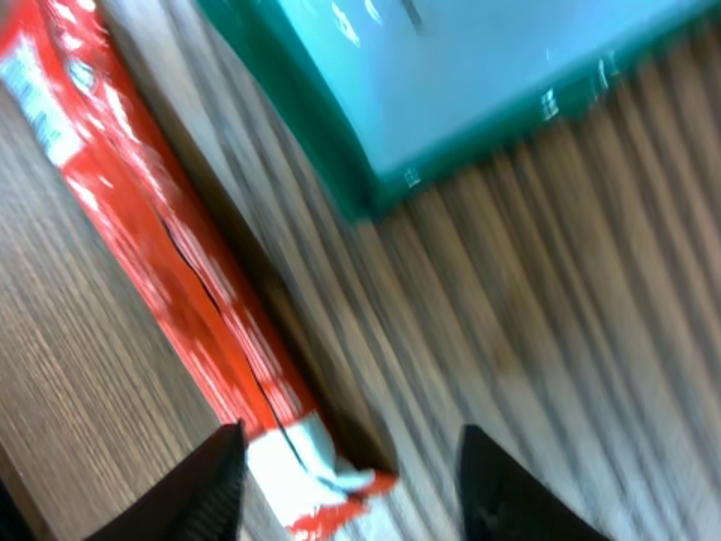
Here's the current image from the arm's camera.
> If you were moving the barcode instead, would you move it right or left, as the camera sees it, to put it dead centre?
Right
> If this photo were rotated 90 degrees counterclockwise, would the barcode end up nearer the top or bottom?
Bottom
